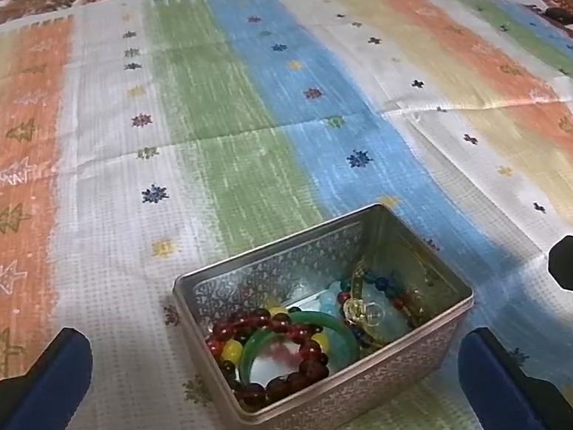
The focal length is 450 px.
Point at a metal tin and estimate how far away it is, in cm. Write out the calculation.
Pixel: (280, 272)
Edges: (289, 236), (372, 407)
Span in pixels = sqrt((372 - 289)^2 + (407 - 236)^2) = 190 px
Real span ≈ 11.1 cm
Distance = focal length * real span / span in pixels = 450 * 11.1 / 190 = 26.3 cm
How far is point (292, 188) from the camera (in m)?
0.397
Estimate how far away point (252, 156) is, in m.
0.424
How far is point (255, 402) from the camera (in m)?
0.238
